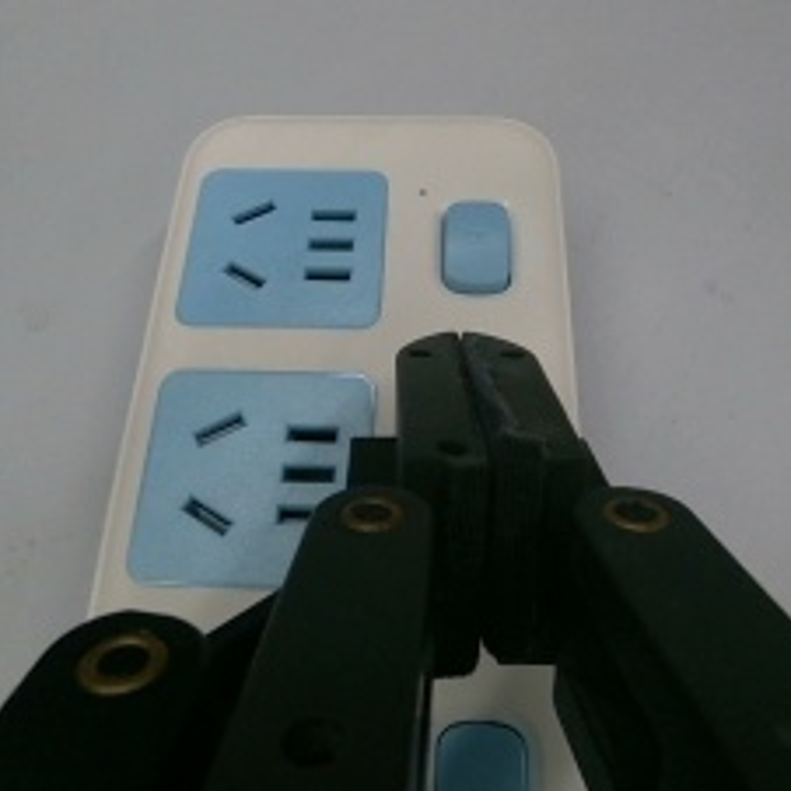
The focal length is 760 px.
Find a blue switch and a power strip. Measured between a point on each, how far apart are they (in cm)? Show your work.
Blue switch: at (474, 222), depth: about 13.4 cm
Power strip: at (365, 236), depth: about 13.4 cm
Difference across the image: about 1.9 cm
Depth difference = 13.4 - 13.4 = 0.0 cm
Straight-line distance = sqrt(difference across the image^2 + depth difference^2) = sqrt(1.9^2 + 0.0^2) = 1.9 cm
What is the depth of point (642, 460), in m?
0.142
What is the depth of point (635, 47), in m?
0.191
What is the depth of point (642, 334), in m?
0.154
